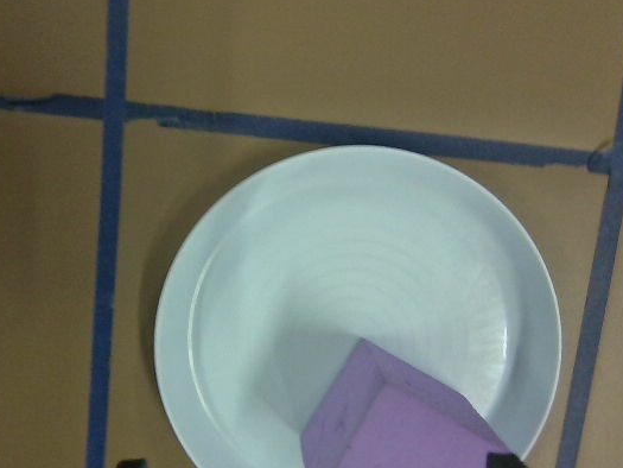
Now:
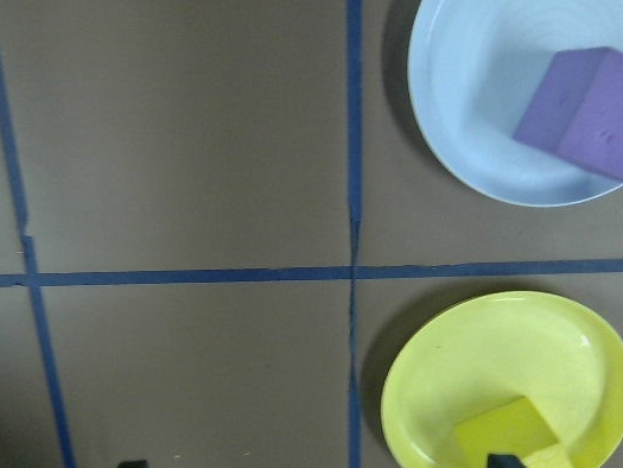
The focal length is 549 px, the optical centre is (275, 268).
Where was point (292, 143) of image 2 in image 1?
[16, 397]
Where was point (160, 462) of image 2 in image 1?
out of view
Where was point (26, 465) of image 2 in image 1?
out of view
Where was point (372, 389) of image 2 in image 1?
out of view
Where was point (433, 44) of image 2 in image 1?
[203, 305]
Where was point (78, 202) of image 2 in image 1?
out of view
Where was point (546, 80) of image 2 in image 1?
[342, 374]
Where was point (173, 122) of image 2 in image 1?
out of view
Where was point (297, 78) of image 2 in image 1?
[28, 318]
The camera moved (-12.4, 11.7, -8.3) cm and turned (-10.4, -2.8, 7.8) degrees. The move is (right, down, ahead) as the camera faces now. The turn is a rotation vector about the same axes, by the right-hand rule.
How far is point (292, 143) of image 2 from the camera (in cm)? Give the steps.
Same point in image 1: (16, 397)
Lens distortion: small
Corrected for the turn = (16, 397) rotated by (10.4, 2.8, -7.8) degrees = (67, 324)
Parallax in x = 67 - 292 = -225 px
Pixels from centre = 67 - 275 = -208 px
Depth = (focal length * move right - pixels from centre * move ahead) / parallax = (549 * (-12.4) - (-208) * (-8.3)) / (-225) = (-6807.6 - 1726.4) / (-225) = -8534 / (-225) = 37.9 cm
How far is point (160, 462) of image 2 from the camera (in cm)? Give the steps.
Same point in image 1: out of view, so can't triangulate
Depth: about 46.7 cm
